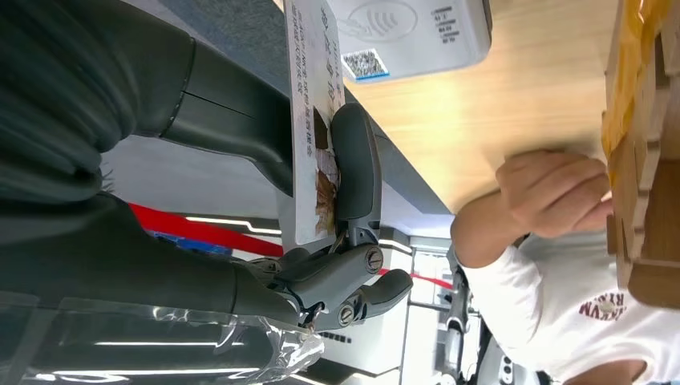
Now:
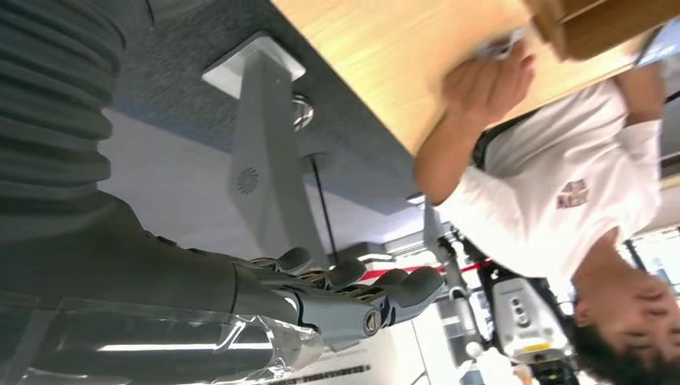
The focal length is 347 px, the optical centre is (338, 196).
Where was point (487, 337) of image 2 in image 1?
[466, 377]
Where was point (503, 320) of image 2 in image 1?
[487, 370]
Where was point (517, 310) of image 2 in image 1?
[505, 369]
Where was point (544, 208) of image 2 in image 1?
[566, 309]
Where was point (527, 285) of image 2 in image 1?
hidden
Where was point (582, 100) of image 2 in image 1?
hidden
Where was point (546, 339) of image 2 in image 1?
out of view
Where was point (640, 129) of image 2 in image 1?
out of view
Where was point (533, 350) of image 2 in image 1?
out of view
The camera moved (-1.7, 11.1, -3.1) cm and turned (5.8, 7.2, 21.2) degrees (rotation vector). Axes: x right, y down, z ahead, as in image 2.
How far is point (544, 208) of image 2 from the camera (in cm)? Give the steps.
Match in image 1: (566, 309)
Lens distortion: small
Corrected for the turn = (566, 309) rotated by (-5.8, -7.2, -21.2) degrees = (543, 259)
Disparity in y = 259 − 208 = 51 px
Pixels from centre = 259 − 196 = 63 px
Depth = (focal length × move down − pixels from centre × move ahead) ÷ disparity = (347 × 11.1 − 63 × (-3.1)) ÷ 51 = (3851.7 − (-195.3)) ÷ 51 = 4047 ÷ 51 = 79.4 cm
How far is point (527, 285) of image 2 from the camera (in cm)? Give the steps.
Match in image 1: hidden, so can't triangulate
Estimated depth ≈ 176.5 cm
